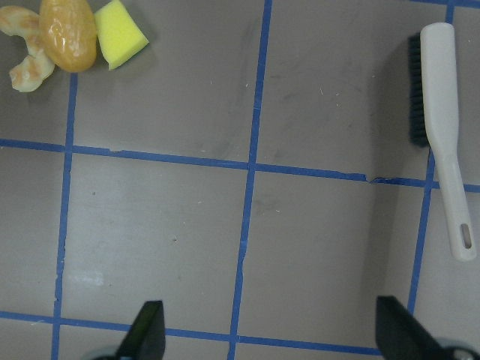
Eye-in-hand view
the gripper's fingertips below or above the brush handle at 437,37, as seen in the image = Below.
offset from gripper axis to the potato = 8.5 in left, 8.6 in up.
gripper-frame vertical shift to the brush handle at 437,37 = 7.8 in up.
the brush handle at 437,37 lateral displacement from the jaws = 8.3 in right.
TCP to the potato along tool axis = 10.3 in.
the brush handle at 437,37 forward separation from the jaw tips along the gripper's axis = 10.4 in.
